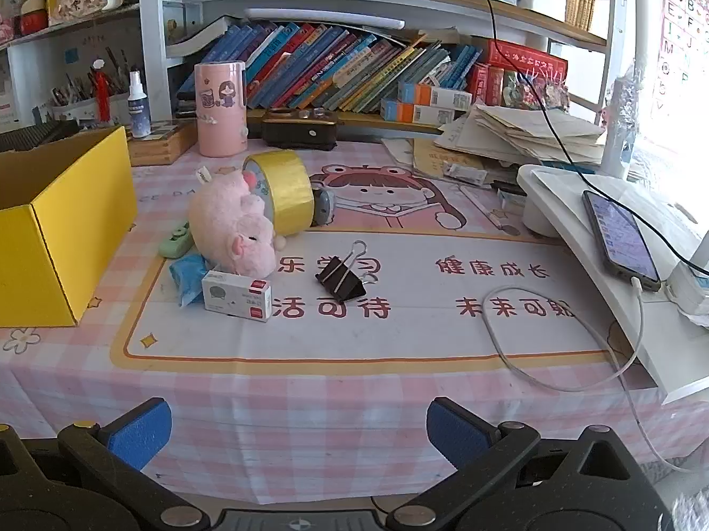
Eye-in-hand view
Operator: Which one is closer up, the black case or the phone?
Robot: phone
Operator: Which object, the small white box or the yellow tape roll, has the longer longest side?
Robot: yellow tape roll
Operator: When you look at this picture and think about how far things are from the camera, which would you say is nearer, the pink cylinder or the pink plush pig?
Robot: pink plush pig
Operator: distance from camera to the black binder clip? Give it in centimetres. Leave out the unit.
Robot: 34.0
